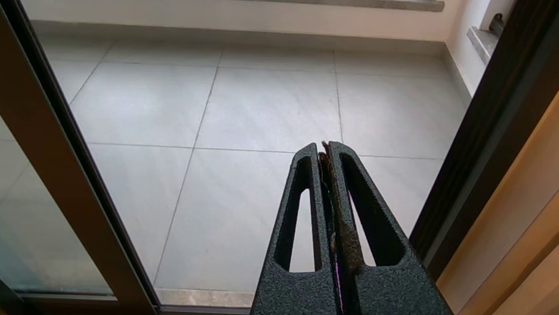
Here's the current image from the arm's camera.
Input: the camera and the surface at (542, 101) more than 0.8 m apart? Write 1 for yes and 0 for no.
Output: 0
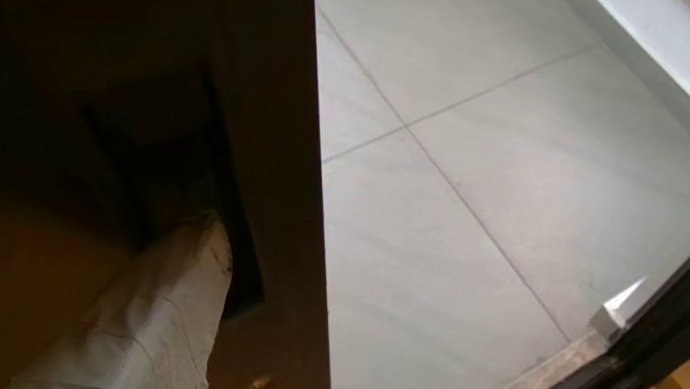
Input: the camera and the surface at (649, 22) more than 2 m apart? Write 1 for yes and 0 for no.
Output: 0
